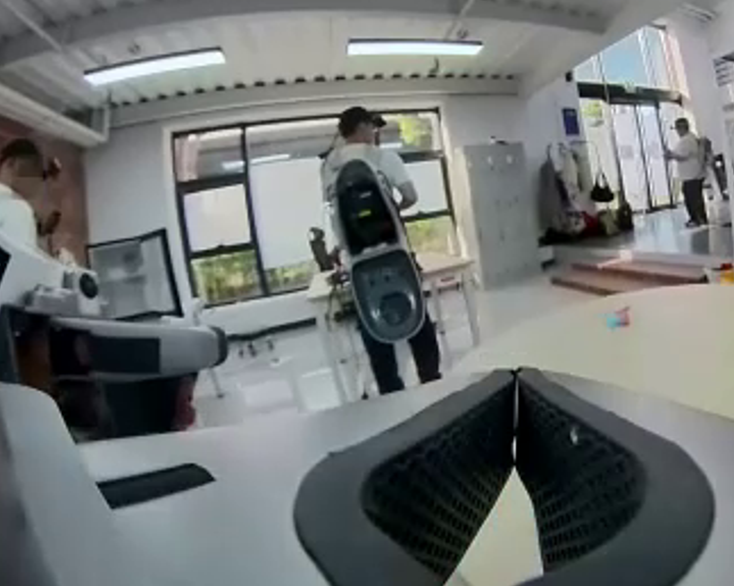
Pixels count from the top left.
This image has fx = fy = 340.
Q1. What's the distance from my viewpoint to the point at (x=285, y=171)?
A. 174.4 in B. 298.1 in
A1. A. 174.4 in

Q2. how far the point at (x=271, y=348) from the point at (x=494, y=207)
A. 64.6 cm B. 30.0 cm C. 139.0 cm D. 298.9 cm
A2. D. 298.9 cm

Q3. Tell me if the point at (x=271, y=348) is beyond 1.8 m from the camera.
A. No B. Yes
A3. B. Yes

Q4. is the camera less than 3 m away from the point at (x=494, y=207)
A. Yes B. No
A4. B. No

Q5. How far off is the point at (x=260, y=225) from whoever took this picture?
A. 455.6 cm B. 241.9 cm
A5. A. 455.6 cm

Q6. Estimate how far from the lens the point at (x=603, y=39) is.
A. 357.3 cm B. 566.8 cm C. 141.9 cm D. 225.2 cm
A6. D. 225.2 cm

